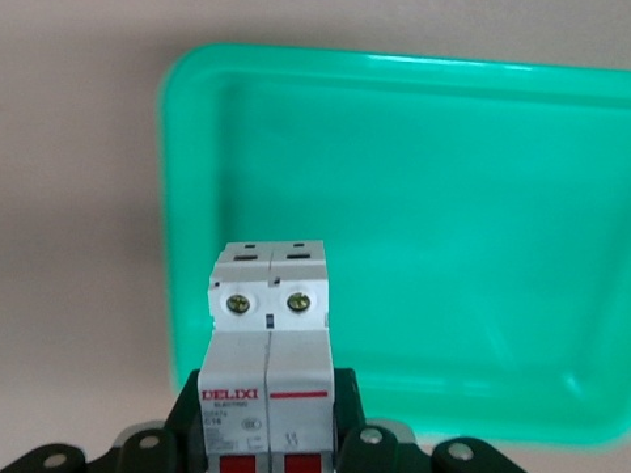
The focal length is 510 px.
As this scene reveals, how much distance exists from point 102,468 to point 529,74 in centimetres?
25.2

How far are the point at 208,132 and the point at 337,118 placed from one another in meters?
0.078

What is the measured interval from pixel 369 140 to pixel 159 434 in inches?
8.87

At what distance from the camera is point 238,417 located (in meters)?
0.138

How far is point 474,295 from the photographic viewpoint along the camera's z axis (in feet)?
1.157

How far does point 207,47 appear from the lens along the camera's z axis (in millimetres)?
260

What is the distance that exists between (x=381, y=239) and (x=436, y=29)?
0.435ft

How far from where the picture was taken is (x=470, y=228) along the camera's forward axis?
33.0 centimetres

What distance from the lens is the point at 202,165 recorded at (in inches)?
12.01

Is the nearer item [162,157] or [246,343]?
[246,343]

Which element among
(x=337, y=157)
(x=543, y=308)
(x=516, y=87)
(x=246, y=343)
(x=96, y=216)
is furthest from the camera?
(x=543, y=308)

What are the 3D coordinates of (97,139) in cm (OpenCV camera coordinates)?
(-13.6, -6.1, 31.0)

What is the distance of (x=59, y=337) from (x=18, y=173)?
13.0 centimetres

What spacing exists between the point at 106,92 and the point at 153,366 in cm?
20.6

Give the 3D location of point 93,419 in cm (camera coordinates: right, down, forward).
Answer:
(-18.0, 14.9, 41.3)

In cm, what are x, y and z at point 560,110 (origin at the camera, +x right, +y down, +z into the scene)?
(14.4, -7.4, 29.5)

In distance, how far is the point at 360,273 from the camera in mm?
347

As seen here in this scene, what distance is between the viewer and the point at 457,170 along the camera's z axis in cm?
31.3

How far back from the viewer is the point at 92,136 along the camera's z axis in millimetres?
309

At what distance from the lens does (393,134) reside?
304 millimetres

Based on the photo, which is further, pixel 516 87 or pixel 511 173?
pixel 511 173

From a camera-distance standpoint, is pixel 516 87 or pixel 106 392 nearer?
pixel 516 87

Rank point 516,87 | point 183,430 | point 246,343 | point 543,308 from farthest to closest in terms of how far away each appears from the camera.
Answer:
point 543,308, point 516,87, point 246,343, point 183,430
